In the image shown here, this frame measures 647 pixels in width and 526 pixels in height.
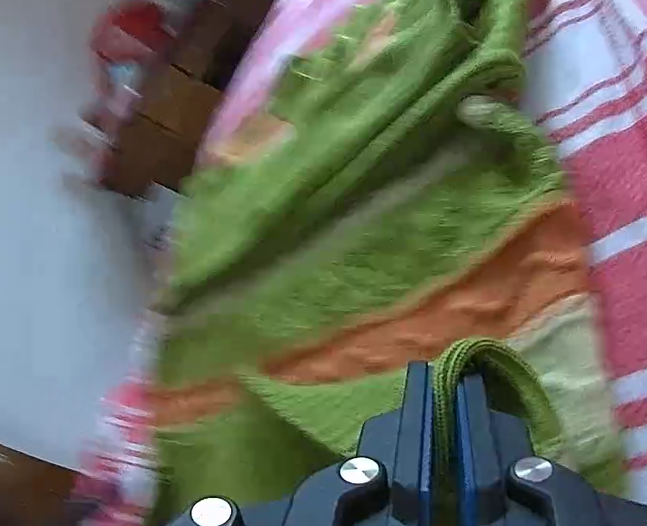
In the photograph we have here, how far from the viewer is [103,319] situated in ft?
6.288

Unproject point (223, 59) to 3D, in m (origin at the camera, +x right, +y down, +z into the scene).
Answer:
(-0.522, -0.953, 2.130)

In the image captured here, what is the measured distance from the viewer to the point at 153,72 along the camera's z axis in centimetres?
173.7

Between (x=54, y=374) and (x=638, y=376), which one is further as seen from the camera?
(x=54, y=374)

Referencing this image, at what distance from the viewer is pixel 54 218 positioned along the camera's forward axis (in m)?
1.901

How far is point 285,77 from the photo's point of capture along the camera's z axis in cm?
45.2

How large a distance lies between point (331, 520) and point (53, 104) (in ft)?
8.185

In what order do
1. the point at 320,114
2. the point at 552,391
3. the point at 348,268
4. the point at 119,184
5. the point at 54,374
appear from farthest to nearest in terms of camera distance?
1. the point at 119,184
2. the point at 54,374
3. the point at 320,114
4. the point at 348,268
5. the point at 552,391

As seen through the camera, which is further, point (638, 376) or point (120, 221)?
point (120, 221)

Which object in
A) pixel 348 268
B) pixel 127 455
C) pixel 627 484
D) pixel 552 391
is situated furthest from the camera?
pixel 127 455

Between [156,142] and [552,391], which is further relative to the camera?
[156,142]

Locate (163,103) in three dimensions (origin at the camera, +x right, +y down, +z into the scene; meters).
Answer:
(-0.649, -0.602, 1.732)

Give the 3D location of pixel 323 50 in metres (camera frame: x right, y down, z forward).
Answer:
(-0.007, -0.196, 0.418)

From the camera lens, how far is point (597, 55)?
5.67 inches

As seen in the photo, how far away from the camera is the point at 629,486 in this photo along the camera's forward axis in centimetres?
8.6

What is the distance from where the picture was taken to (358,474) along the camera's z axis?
0.080 metres

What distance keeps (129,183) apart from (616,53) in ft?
7.040

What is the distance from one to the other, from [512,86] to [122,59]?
2449 mm

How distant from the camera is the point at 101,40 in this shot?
207.3 centimetres

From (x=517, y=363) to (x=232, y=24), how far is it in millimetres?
2315

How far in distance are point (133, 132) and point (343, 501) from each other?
1.894 m

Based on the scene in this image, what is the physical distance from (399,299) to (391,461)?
102 mm

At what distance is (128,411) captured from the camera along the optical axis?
0.534 m
